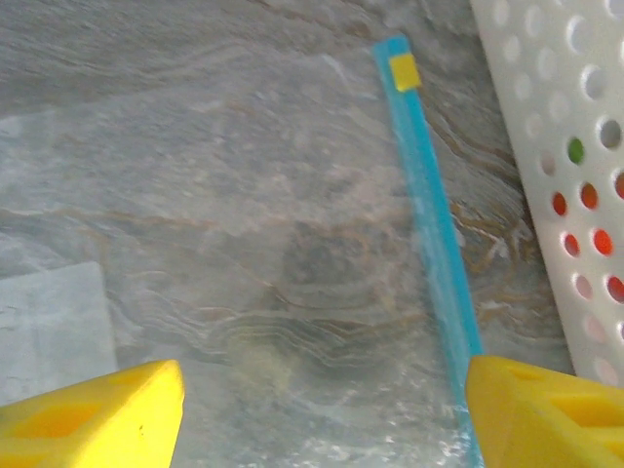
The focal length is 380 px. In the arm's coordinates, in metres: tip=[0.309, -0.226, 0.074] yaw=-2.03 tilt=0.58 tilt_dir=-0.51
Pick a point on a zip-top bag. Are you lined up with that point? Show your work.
Zip-top bag: pixel (225, 224)
Spot straight below the gripper: (317, 344)
Error right in the picture ~ -0.037 m
Error up in the picture ~ 0.048 m
Picture right, in the arm's axes = (cos(yaw), sin(yaw)) = (cos(-2.03), sin(-2.03)) = (-0.443, -0.896)
Picture up, in the arm's axes = (-sin(yaw), cos(yaw)) = (0.896, -0.443)
Move = error right * picture right + error up * picture up = -0.037 * (-0.443, -0.896) + 0.048 * (0.896, -0.443) = (0.059, 0.012) m
New position = tip + move = (0.309, -0.226) + (0.059, 0.012) = (0.368, -0.214) m
Length of the move = sqrt(0.059**2 + 0.012**2) = 0.060 m
Lined up (within 0.02 m)? 0.060 >= 0.02, so no
